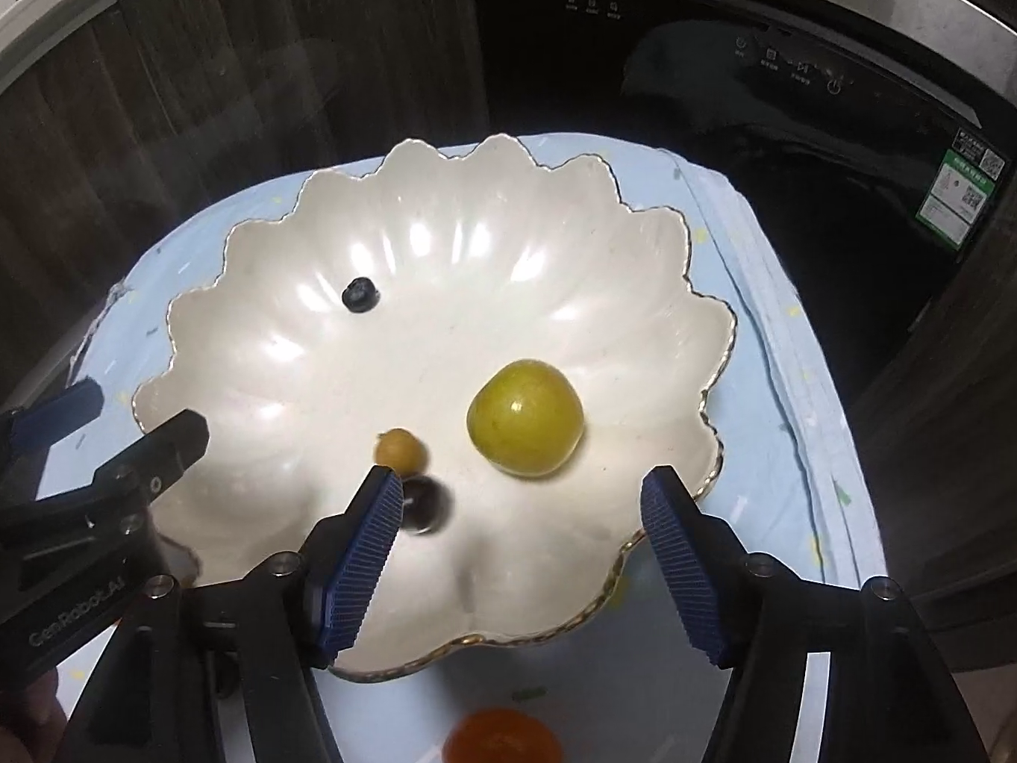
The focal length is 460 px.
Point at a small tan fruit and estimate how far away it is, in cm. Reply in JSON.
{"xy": [401, 451], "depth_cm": 20.0}
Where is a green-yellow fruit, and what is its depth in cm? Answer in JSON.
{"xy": [524, 417], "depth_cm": 17.2}
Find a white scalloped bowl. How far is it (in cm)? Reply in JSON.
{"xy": [441, 253], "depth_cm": 28.2}
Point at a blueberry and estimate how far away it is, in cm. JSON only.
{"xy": [360, 294], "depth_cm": 26.4}
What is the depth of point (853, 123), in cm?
24.4
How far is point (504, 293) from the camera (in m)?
0.267
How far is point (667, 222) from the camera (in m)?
0.205
